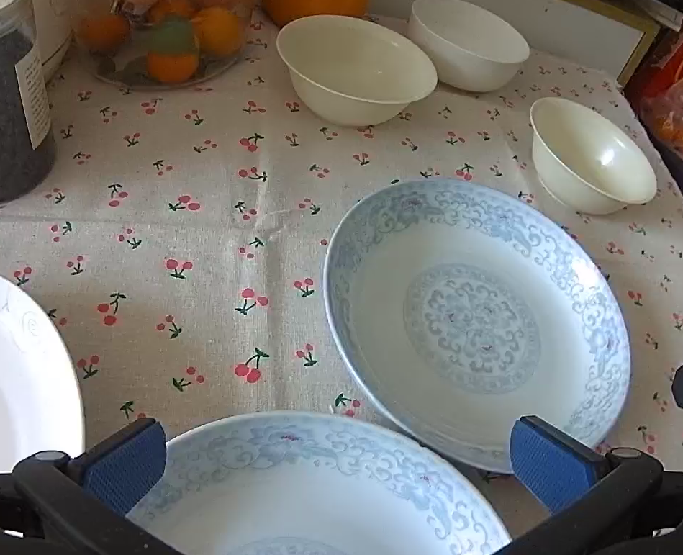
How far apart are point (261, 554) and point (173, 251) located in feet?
0.505

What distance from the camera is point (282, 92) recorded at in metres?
0.362

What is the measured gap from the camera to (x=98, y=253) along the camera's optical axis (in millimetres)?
254

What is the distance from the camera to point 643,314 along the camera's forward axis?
0.322m

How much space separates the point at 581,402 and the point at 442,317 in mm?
87

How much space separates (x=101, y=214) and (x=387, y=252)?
0.515 ft

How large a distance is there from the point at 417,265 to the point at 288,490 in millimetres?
141

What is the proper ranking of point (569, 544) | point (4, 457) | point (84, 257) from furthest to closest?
point (84, 257) > point (4, 457) > point (569, 544)

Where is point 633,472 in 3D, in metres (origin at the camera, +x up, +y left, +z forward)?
(-0.035, -0.054, 0.083)

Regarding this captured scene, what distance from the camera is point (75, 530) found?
0.066m

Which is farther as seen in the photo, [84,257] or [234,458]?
[84,257]

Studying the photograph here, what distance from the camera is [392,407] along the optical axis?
218 mm

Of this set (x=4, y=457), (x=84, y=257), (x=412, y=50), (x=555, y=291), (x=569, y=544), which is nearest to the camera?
(x=569, y=544)

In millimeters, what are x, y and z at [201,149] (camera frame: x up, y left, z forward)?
(78, 84, 309)

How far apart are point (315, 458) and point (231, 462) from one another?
0.034 metres

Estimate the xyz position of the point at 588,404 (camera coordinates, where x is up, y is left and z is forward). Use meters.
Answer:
(-0.064, -0.127, 0.249)

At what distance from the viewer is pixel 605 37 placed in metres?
0.530

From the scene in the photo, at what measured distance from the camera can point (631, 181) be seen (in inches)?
14.36

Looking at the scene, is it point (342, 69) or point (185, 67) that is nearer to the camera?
point (185, 67)

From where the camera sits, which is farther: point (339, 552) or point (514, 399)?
point (514, 399)

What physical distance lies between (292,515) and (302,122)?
0.250 m

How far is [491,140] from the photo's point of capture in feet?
1.282

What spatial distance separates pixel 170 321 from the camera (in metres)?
0.241
